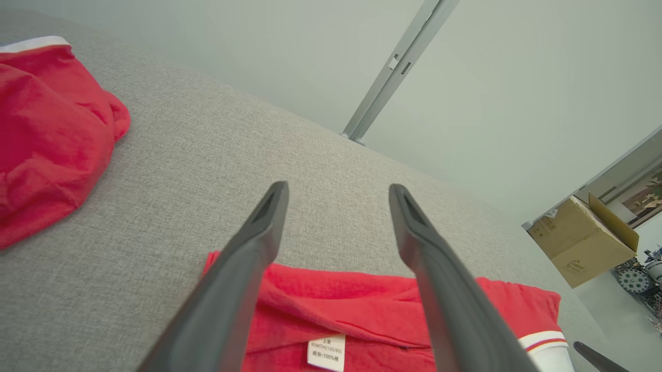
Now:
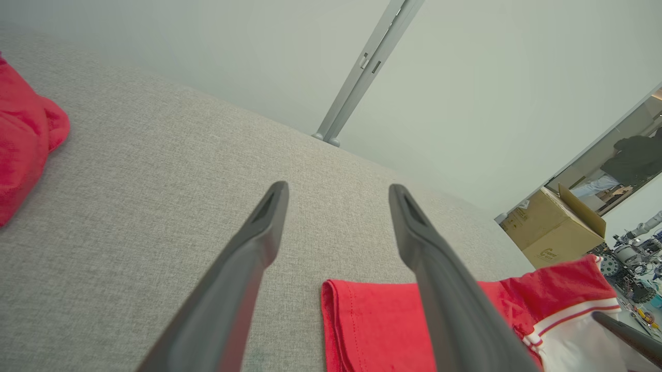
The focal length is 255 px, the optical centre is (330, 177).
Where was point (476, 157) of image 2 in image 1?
[503, 162]
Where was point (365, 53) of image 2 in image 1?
[395, 55]
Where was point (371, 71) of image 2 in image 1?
[400, 72]
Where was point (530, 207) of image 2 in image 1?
[558, 217]
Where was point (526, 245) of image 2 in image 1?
[553, 255]
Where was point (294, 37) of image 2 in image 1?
[326, 38]
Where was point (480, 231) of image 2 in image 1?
[510, 238]
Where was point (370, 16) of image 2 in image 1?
[403, 17]
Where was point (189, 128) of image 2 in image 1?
[233, 124]
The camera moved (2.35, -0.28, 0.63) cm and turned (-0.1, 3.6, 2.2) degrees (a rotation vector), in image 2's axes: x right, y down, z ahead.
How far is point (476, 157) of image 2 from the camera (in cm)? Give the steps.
In image 1: (503, 162)
Lens distortion: small
With the camera's turn undone = (503, 162) rotated by (0.1, -3.6, -2.2) degrees = (480, 156)
Shift in x = 480 - 476 = 4 px, too small to triangulate
Depth by eye ≈ 88.8 cm
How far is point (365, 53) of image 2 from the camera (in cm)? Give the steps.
In image 1: (395, 55)
Lens distortion: small
With the camera's turn undone = (395, 55) rotated by (0.1, -3.6, -2.2) degrees = (374, 54)
Shift in x = 374 - 365 = 9 px, too small to triangulate
Depth by eye ≈ 62.4 cm
